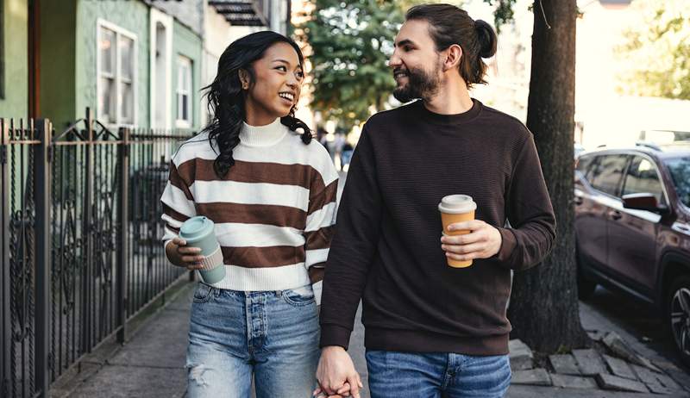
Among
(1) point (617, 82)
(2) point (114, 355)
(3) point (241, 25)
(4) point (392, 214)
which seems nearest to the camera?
(4) point (392, 214)

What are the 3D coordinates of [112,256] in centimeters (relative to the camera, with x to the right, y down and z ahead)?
(-167, 41, 576)

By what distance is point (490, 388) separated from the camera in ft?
7.80

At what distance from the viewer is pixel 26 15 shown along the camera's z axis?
8719 millimetres

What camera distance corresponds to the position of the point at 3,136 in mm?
3738

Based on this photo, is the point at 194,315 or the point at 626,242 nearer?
the point at 194,315

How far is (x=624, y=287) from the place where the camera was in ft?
24.3

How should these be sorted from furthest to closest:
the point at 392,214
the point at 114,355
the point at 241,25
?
the point at 241,25, the point at 114,355, the point at 392,214

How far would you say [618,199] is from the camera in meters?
7.97

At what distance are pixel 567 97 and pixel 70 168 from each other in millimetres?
3483

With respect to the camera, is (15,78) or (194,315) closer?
(194,315)

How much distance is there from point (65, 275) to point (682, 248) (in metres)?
4.54

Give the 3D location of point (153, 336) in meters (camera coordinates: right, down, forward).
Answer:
(-1.50, 1.08, 6.31)

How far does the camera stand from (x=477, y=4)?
645 cm

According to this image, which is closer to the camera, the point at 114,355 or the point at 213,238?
the point at 213,238

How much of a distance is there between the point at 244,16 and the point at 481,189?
18.6 m

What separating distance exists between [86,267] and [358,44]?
28560 mm

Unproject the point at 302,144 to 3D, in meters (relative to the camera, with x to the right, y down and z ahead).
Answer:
(-0.15, -0.19, 2.79)

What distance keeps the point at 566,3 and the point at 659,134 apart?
789 inches

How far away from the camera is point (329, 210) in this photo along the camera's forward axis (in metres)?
2.76

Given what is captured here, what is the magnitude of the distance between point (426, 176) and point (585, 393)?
3.50 metres

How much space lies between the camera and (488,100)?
47.6m

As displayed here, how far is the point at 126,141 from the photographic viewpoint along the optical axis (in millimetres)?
5887
